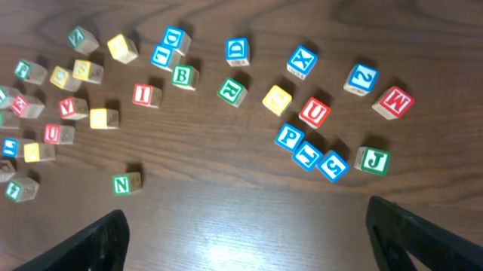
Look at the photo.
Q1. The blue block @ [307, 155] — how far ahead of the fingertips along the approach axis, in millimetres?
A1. 210 millimetres

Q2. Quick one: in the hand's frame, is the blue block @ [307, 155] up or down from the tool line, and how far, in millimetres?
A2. 88 millimetres down

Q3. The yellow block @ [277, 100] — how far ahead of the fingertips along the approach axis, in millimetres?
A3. 250 millimetres

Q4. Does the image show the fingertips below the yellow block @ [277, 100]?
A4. Yes

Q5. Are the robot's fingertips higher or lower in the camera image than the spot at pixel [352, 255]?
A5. Higher

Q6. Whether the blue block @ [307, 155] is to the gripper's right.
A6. Yes

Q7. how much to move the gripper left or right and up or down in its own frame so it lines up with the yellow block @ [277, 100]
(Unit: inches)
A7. 2.0 inches to the right, then 1.0 inches down

